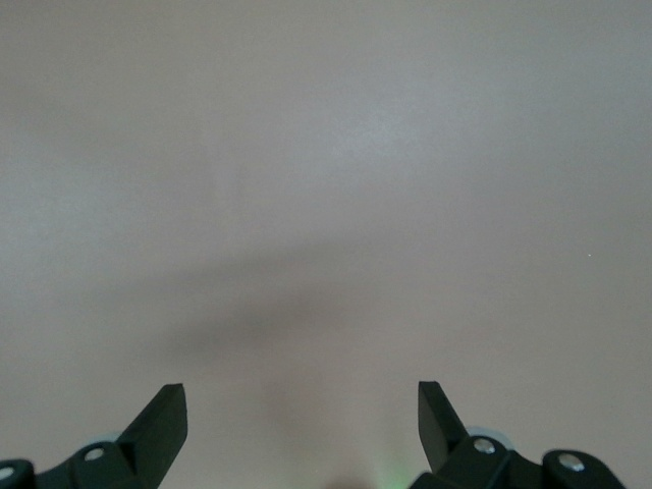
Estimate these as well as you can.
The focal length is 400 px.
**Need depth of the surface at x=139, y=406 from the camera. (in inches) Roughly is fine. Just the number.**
27

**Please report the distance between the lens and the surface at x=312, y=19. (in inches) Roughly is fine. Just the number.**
23

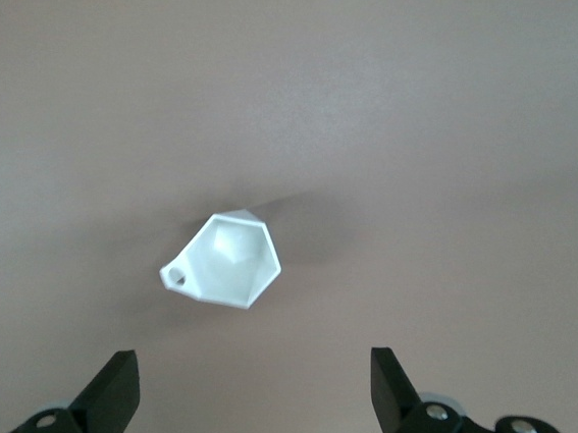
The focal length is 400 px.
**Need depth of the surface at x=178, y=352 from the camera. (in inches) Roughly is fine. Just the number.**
18

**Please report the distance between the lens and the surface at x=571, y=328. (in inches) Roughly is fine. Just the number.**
19

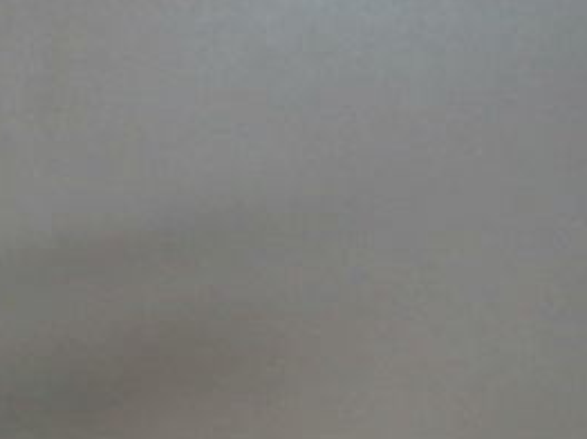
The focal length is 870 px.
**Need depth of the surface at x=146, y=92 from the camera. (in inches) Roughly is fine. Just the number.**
24

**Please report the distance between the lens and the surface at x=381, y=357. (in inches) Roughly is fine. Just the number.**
26

